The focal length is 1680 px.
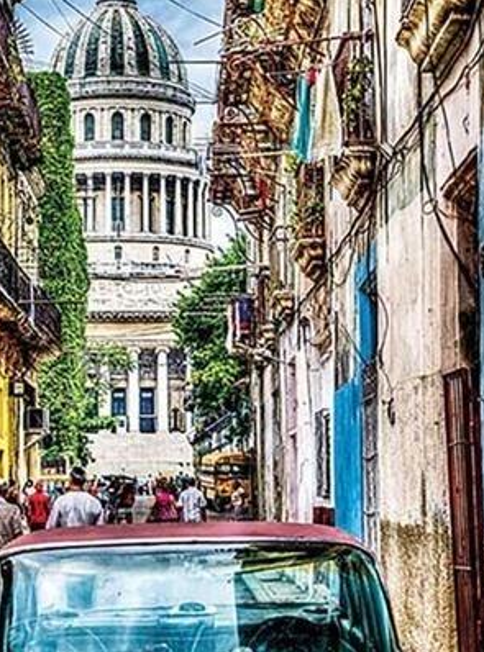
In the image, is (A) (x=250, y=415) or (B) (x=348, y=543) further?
(A) (x=250, y=415)

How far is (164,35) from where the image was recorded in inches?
467

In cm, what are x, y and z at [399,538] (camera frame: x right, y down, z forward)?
(99, 133, 1050)

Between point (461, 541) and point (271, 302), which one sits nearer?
point (461, 541)

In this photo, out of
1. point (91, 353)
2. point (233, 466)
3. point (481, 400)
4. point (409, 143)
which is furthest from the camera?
point (91, 353)

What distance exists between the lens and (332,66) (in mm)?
14494

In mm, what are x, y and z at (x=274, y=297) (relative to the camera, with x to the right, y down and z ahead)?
(412, -359, 21264)

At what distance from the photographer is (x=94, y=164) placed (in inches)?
1866

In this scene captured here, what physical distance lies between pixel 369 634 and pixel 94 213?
51.7 metres

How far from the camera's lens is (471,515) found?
8518mm

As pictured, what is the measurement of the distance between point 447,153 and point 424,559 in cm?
237

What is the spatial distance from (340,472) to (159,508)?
6.29 meters

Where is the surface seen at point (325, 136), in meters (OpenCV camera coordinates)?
(0.77, -1.75, 15.79)

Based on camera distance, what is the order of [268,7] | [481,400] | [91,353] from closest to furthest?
[481,400]
[268,7]
[91,353]

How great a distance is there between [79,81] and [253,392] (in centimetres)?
1115

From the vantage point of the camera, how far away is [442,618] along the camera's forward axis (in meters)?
8.99

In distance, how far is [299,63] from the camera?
17.7m

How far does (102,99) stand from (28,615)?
31.7 metres

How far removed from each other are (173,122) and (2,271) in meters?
9.20

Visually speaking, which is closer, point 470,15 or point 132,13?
point 470,15

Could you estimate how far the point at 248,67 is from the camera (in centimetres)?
1786

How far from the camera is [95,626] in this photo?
4528 millimetres

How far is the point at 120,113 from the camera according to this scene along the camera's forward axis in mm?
36053
